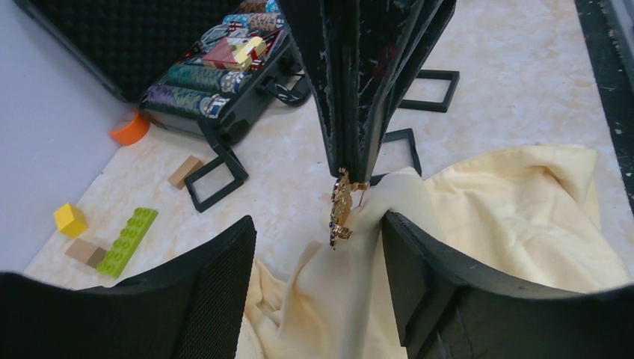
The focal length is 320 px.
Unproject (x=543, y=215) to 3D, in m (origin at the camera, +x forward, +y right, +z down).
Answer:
(0.272, 0.188, 0.031)

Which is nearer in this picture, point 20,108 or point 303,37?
point 303,37

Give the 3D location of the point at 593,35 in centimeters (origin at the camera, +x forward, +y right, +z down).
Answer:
(41.0, 34.8, -18.5)

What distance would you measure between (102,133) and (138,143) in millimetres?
59

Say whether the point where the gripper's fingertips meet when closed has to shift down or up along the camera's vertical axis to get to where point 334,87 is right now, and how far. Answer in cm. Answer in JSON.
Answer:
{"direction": "up", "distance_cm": 4.8}

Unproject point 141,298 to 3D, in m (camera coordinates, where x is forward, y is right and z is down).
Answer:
(0.057, -0.032, 0.021)

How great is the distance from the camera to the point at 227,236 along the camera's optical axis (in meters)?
0.114

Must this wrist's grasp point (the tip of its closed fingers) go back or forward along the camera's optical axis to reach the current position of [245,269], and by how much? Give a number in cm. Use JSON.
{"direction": "back", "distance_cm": 2.1}

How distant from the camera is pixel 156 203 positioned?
1.509 feet

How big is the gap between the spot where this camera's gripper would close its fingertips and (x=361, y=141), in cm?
5.1

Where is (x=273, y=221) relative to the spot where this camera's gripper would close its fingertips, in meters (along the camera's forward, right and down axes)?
(0.229, -0.057, 0.030)

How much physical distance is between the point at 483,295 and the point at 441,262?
28mm

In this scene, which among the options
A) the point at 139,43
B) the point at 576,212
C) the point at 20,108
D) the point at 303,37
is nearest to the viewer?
the point at 303,37

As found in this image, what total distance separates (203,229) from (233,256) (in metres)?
0.316

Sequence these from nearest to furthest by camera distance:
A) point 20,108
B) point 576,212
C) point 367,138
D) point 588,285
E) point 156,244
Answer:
point 367,138
point 588,285
point 576,212
point 156,244
point 20,108

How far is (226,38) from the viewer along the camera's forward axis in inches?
21.56

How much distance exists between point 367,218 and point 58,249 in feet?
1.720

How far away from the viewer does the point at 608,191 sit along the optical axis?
0.287 meters

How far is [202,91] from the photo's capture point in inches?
18.94

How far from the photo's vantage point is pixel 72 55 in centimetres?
50.8

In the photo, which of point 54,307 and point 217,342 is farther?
point 217,342

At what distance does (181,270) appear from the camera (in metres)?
0.083

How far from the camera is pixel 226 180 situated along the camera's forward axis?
44.4 cm

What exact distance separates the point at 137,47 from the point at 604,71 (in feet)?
2.191

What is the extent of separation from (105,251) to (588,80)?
0.623 m

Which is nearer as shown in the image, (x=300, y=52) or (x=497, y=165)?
(x=300, y=52)

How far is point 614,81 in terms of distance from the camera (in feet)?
1.210
